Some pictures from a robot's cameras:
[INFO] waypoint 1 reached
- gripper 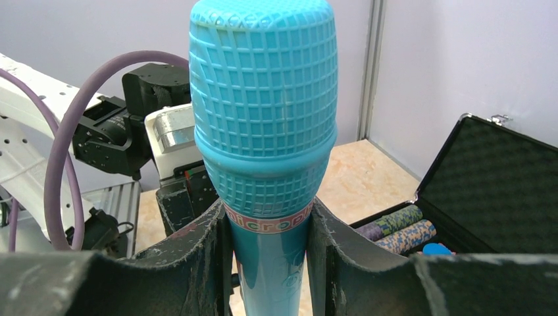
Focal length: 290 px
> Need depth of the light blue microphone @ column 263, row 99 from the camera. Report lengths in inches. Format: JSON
{"estimate_in": 2.7}
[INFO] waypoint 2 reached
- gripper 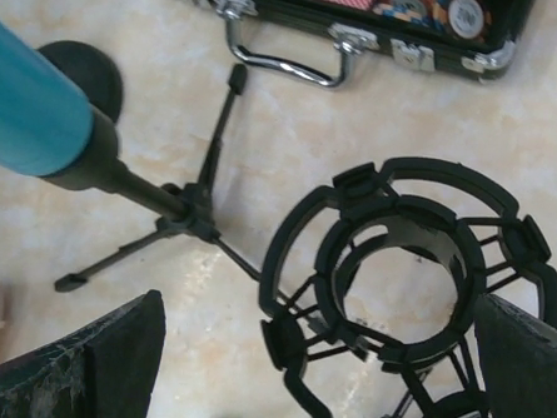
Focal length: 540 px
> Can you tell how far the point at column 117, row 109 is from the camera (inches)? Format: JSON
{"estimate_in": 17.5}
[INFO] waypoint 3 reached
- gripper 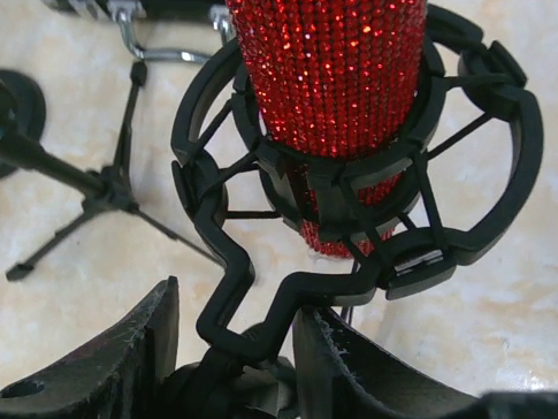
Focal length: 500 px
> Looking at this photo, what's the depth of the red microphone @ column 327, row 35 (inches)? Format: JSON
{"estimate_in": 3.6}
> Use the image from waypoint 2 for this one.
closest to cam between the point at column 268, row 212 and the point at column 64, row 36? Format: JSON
{"estimate": "point at column 268, row 212"}
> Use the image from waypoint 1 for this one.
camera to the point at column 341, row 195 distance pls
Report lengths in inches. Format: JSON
{"estimate_in": 28.1}
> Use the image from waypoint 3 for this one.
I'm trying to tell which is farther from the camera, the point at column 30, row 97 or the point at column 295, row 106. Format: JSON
{"estimate": "point at column 30, row 97"}
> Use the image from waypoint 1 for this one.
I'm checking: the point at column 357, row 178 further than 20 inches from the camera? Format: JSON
{"estimate": true}
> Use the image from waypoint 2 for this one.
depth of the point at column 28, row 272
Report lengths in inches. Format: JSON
{"estimate_in": 17.2}
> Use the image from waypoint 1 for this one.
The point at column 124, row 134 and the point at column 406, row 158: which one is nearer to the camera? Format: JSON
{"estimate": "point at column 124, row 134"}
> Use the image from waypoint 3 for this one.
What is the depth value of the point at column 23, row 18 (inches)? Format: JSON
{"estimate_in": 18.9}
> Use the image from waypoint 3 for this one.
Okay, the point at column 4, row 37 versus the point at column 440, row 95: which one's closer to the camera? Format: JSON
{"estimate": "point at column 440, row 95"}
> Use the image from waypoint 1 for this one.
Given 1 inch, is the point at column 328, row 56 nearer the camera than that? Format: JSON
{"estimate": false}
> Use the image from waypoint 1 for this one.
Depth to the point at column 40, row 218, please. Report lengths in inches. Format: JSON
{"estimate_in": 16.7}
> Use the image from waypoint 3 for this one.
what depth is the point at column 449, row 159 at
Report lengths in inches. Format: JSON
{"estimate_in": 13.6}
